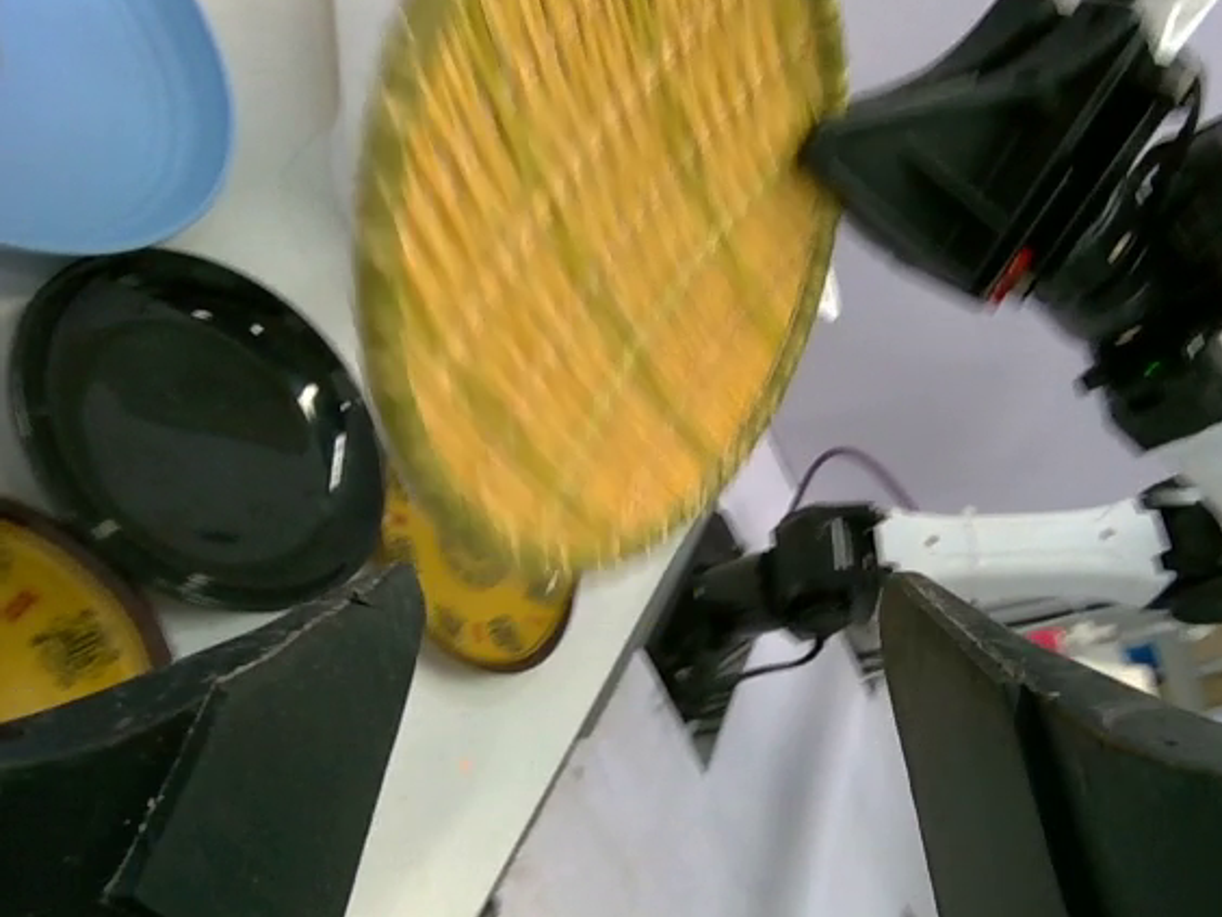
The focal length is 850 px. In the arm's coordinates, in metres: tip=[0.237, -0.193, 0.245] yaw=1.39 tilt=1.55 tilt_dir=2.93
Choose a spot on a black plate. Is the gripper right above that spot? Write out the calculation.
Black plate: pixel (200, 434)
Going straight down, the gripper lands at: (3, 799)
Error right in the image ≈ 0.004 m
Error up in the image ≈ 0.142 m
Image right, in the arm's axes = (cos(yaw), sin(yaw)) = (cos(1.39), sin(1.39)) = (0.180, 0.984)
Image up, in the arm's axes = (-sin(yaw), cos(yaw)) = (-0.984, 0.180)
Move = error right × image right + error up × image up = 0.004 × (0.180, 0.984) + 0.142 × (-0.984, 0.180) = (-0.139, 0.029) m
Target = tip + move = (0.237, -0.193) + (-0.139, 0.029) = (0.098, -0.164) m
Distance to move = √((-0.139)² + 0.029²) = 0.142 m
Lined up (within 0.02 m)? 0.142 ≥ 0.02, so no
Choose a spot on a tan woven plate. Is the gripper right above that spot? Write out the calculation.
Tan woven plate: pixel (594, 233)
Going straight down, the gripper lands at: (3, 799)
Error right in the image ≈ -0.011 m (measured parallel to the ground, though from here the point appears right of the landing spot)
Error up in the image ≈ 0.099 m
Image right, in the arm's axes = (cos(yaw), sin(yaw)) = (cos(1.39), sin(1.39)) = (0.180, 0.984)
Image up, in the arm's axes = (-sin(yaw), cos(yaw)) = (-0.984, 0.180)
Move = error right × image right + error up × image up = -0.011 × (0.180, 0.984) + 0.099 × (-0.984, 0.180) = (-0.099, 0.007) m
Target = tip + move = (0.237, -0.193) + (-0.099, 0.007) = (0.138, -0.186) m
Distance to move = √((-0.099)² + 0.007²) = 0.099 m
Lined up (within 0.02 m)? 0.099 ≥ 0.02, so no
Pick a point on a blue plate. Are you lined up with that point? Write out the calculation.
Blue plate: pixel (118, 126)
Going straight down, the gripper lands at: (3, 799)
Error right in the image ≈ -0.077 m (measured parallel to the ground, though from here the point appears right of the landing spot)
Error up in the image ≈ 0.249 m
Image right, in the arm's axes = (cos(yaw), sin(yaw)) = (cos(1.39), sin(1.39)) = (0.180, 0.984)
Image up, in the arm's axes = (-sin(yaw), cos(yaw)) = (-0.984, 0.180)
Move = error right × image right + error up × image up = -0.077 × (0.180, 0.984) + 0.249 × (-0.984, 0.180) = (-0.259, -0.031) m
Target = tip + move = (0.237, -0.193) + (-0.259, -0.031) = (-0.022, -0.224) m
Distance to move = √((-0.259)² + (-0.031)²) = 0.261 m
Lined up (within 0.02 m)? 0.261 ≥ 0.02, so no
